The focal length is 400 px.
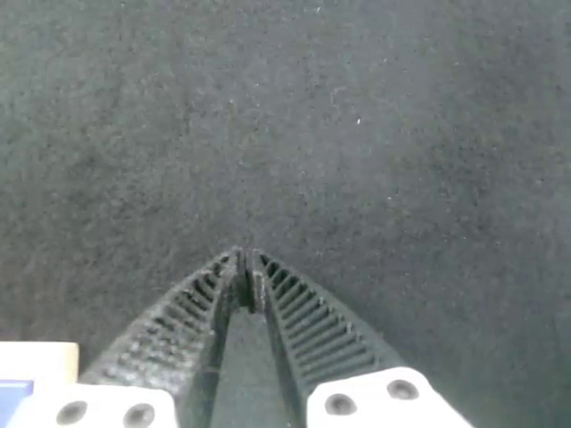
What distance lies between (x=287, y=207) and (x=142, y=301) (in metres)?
0.06

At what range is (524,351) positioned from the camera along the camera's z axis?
14.2 cm

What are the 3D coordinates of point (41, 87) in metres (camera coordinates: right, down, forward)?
(-0.092, -0.046, 0.156)

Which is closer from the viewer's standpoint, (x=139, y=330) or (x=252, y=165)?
(x=139, y=330)

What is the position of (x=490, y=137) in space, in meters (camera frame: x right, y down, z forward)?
(0.078, -0.026, 0.151)

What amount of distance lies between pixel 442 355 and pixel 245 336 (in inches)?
2.71

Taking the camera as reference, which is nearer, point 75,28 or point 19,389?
point 19,389

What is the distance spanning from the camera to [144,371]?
0.08 meters

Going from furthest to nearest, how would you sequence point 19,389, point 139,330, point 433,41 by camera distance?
point 433,41 > point 19,389 > point 139,330

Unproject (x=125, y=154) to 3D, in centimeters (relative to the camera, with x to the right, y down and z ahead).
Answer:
(-5.8, -2.0, 15.2)

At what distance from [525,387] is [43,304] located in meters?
0.17

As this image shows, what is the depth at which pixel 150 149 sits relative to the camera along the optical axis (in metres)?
0.15

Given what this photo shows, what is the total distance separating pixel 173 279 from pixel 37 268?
0.05 meters

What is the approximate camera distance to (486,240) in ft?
0.48

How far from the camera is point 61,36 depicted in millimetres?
159

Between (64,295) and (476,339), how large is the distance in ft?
0.48

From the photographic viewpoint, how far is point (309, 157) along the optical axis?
0.15 m

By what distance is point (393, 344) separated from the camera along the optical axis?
0.14 metres

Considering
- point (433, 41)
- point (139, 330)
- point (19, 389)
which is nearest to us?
point (139, 330)

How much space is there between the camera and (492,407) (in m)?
0.14

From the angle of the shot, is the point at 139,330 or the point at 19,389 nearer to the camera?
the point at 139,330

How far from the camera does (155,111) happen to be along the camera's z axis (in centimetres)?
15.4
